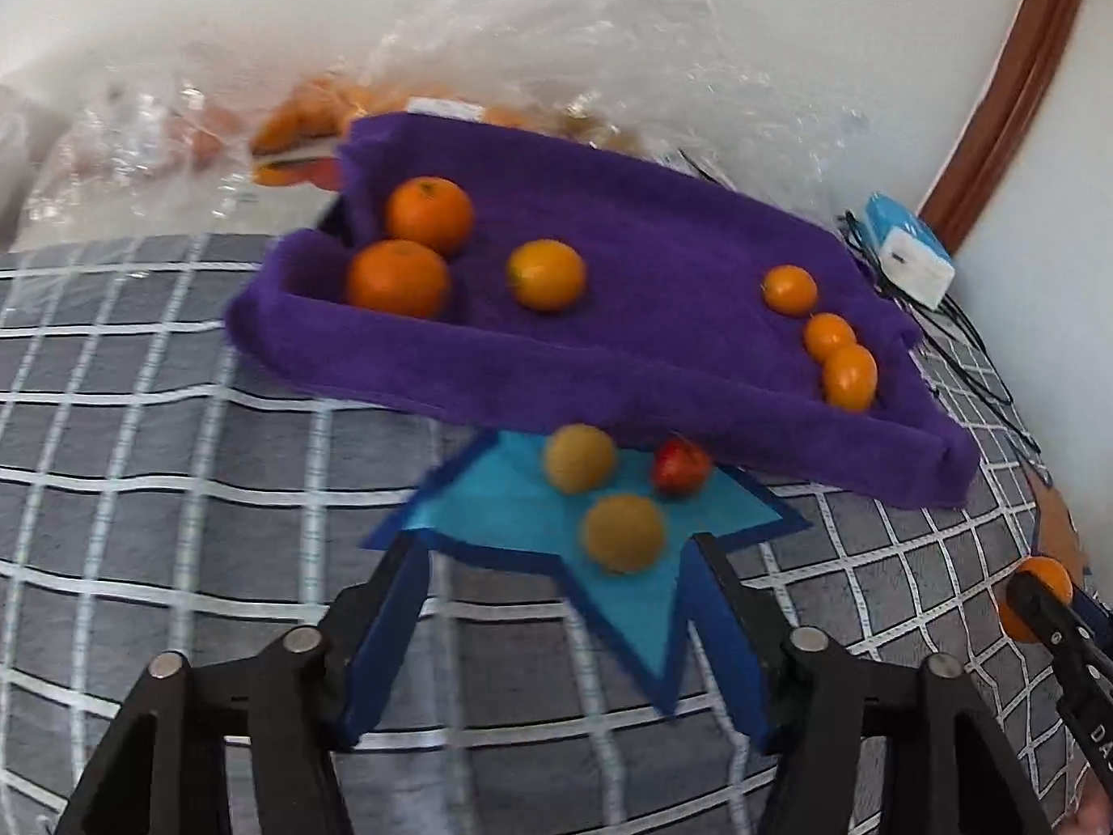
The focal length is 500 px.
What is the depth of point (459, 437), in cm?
17.9
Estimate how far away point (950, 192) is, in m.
0.458
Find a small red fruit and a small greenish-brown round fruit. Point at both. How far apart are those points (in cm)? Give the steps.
Small red fruit: at (682, 467), depth ≈ 17.5 cm
Small greenish-brown round fruit: at (624, 529), depth ≈ 15.3 cm
Offset across the image ≈ 3.0 cm
Depth offset = 17.5 − 15.3 = 2.2 cm
Distance = √(offset across the image² + depth offset²) = √(3.0² + 2.2²) = 3.7 cm
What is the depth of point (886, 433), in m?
0.195
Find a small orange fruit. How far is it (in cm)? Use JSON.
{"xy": [399, 277], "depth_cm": 17.9}
